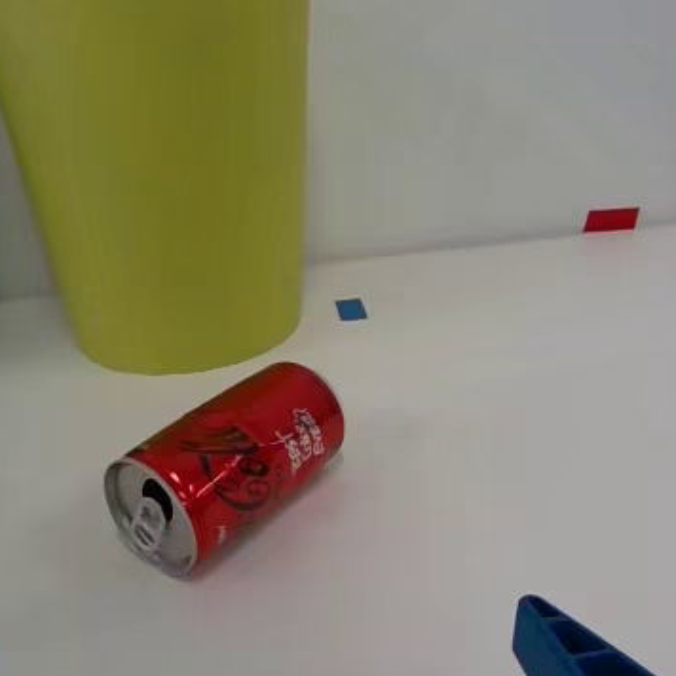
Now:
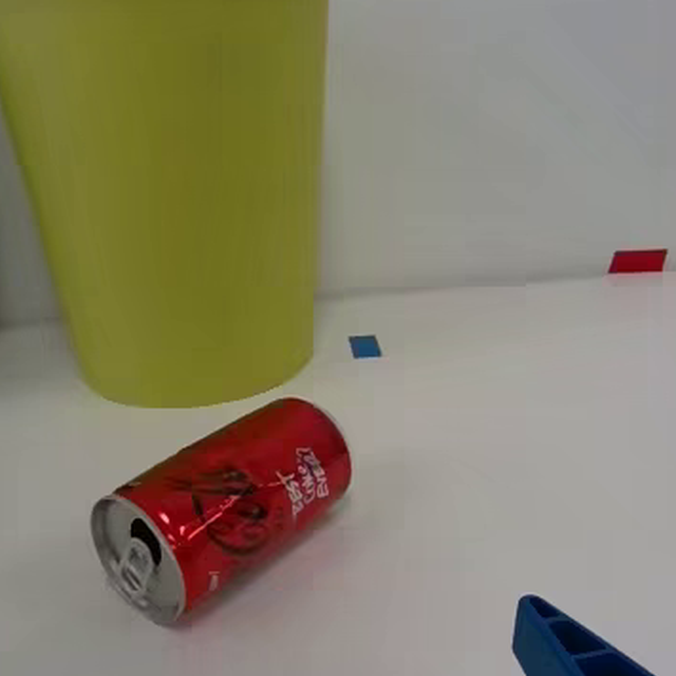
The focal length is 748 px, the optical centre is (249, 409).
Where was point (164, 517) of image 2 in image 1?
[174, 476]
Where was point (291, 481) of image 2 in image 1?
[290, 440]
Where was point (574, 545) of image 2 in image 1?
[553, 492]
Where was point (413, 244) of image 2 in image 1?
[395, 207]
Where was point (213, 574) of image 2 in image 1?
[221, 528]
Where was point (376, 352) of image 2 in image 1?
[362, 314]
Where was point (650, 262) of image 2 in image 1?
[624, 221]
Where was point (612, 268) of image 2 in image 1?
[587, 227]
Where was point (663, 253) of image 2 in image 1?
[636, 211]
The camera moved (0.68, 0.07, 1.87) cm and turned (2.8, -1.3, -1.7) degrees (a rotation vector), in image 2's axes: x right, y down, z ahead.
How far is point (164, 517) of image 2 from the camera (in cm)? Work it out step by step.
Match in image 1: (174, 476)
Lens distortion: small
Without the rotation = (174, 476) rotated by (-2.8, 1.3, 1.7) degrees = (188, 511)
Disparity in x = 188 - 164 = 24 px
Pixels from centre = 188 - 249 = -61 px
Depth = (focal length × move right - pixels from centre × move ahead) / disparity = (748 × 0.68 - (-61) × 1.87) / 24 = (508.64 - (-114.07)) / 24 = 622.71 / 24 = 25.9 cm
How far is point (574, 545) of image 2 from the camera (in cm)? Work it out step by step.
Match in image 1: (553, 492)
Lens distortion: small
Without the rotation = (553, 492) rotated by (-2.8, 1.3, 1.7) degrees = (572, 540)
Disparity in y = 540 - 545 = -5 px, too small to triangulate
Depth by eye ≈ 30.5 cm
